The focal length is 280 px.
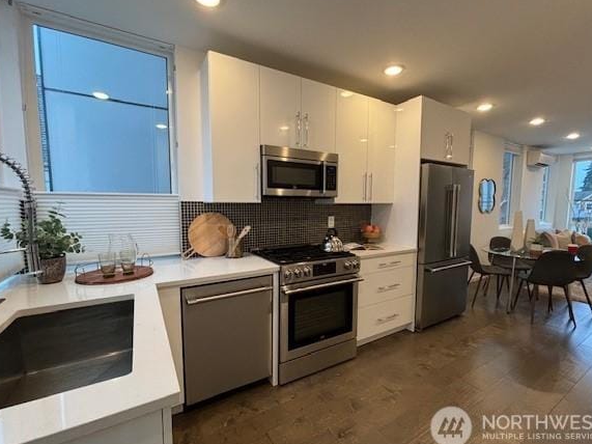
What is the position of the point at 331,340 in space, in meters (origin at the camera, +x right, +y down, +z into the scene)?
(0.29, 0.96, 2.28)

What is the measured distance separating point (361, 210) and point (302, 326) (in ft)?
5.33

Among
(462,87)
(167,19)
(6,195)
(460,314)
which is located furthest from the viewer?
(460,314)

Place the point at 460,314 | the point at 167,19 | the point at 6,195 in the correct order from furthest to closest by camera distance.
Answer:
the point at 460,314 → the point at 167,19 → the point at 6,195

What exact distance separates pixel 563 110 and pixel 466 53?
2314mm

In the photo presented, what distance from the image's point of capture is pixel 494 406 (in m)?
1.85

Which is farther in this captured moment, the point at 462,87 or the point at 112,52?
the point at 462,87

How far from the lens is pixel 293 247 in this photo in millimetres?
2679

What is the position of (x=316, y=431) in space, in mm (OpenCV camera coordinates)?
(127, 1247, 1667)

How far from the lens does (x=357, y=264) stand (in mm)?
2346

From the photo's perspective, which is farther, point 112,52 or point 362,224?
point 362,224

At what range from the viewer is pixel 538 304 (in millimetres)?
3738

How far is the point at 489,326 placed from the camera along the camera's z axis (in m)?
3.04

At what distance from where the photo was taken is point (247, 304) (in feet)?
6.24

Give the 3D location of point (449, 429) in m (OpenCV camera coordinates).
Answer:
(0.94, 1.27, 1.68)

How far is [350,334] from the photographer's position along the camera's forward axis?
7.82 feet

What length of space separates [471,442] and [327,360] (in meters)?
1.03

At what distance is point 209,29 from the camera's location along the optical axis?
1965mm

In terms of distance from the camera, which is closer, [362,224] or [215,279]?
[215,279]

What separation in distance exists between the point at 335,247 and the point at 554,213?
22.7 feet

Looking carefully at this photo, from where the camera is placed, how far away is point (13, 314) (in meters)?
1.14

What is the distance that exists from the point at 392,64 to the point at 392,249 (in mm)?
1623

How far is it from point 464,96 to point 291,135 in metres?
2.08
